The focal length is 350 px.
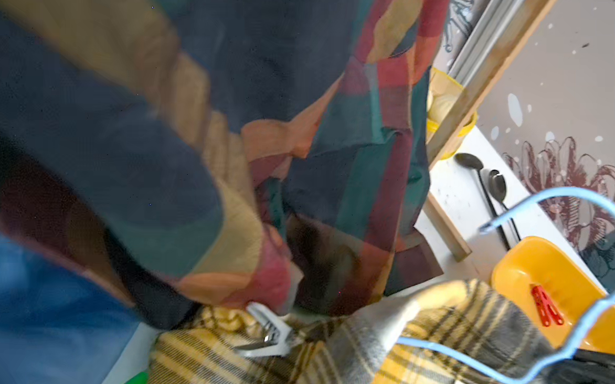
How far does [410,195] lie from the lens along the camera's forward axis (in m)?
0.471

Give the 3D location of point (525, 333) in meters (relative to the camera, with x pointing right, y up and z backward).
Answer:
(0.115, -0.070, -0.173)

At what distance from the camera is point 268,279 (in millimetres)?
192

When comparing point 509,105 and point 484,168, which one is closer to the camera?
point 484,168

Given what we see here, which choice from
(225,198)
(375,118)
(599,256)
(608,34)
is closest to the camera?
(225,198)

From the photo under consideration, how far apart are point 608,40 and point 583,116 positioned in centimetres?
11.5

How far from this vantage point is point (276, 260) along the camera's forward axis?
192mm

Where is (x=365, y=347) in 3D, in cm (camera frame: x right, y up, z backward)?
(3.2, -7.8, -18.4)

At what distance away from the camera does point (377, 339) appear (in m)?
0.183

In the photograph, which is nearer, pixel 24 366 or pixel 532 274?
pixel 24 366

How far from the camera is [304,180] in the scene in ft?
1.317

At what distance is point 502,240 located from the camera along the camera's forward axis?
1.735 feet

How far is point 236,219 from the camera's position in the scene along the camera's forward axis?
140mm

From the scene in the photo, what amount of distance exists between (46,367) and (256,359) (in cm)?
11.4

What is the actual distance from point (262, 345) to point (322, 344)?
4.6 cm

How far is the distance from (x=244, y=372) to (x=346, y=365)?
0.277 feet

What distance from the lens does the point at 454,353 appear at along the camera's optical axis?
0.184 metres

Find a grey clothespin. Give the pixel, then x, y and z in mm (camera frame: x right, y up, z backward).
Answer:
[270, 338], at (-24, -93, -239)
